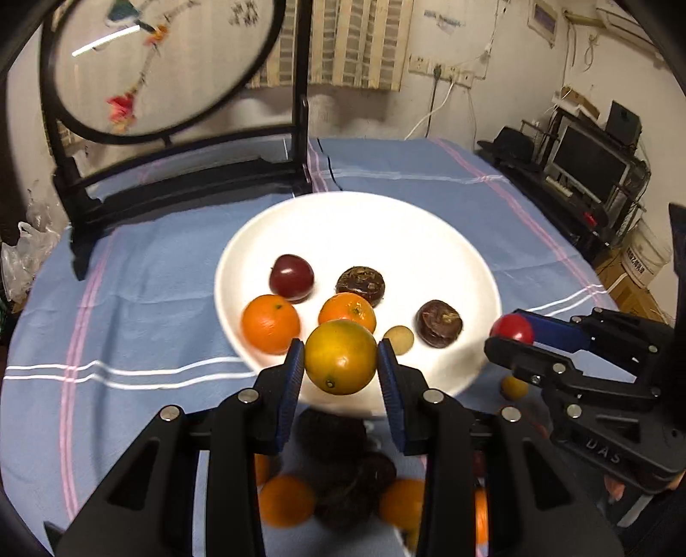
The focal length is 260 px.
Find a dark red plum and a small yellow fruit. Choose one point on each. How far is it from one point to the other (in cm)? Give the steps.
Dark red plum: at (292, 277), depth ≈ 20.5 cm
Small yellow fruit: at (399, 339), depth ≈ 18.9 cm
Gap in the image plane ≈ 9.4 cm
Depth gap = 20.5 - 18.9 = 1.6 cm
Straight-line distance = √(gap in the image plane² + depth gap²) = √(9.4² + 1.6²) = 9.5 cm
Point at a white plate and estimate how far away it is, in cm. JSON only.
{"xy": [429, 240], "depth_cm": 28.6}
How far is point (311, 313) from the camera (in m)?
0.223
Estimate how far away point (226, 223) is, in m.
0.308
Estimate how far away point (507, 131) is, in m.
0.860
